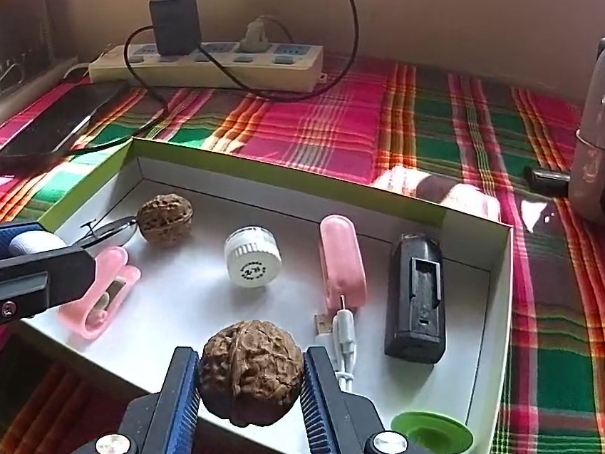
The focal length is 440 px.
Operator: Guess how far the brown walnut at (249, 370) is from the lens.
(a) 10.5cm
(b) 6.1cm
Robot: (a) 10.5cm
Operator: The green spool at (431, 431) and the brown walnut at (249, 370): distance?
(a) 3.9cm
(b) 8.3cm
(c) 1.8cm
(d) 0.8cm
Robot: (b) 8.3cm
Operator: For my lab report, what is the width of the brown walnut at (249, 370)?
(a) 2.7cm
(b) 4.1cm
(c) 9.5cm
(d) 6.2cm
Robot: (a) 2.7cm
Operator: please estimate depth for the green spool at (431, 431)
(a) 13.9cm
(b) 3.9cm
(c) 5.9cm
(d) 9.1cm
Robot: (a) 13.9cm
